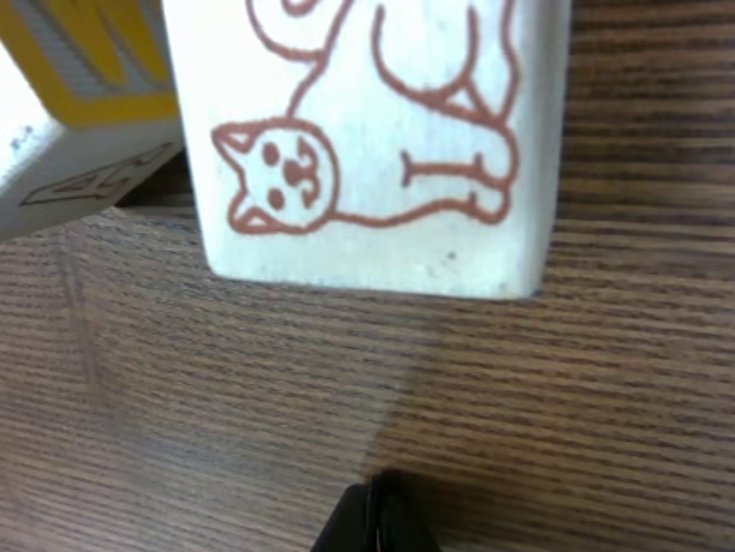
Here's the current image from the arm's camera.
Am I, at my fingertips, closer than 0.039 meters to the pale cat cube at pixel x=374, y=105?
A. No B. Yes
A. No
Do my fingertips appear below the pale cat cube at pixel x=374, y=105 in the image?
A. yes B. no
A. yes
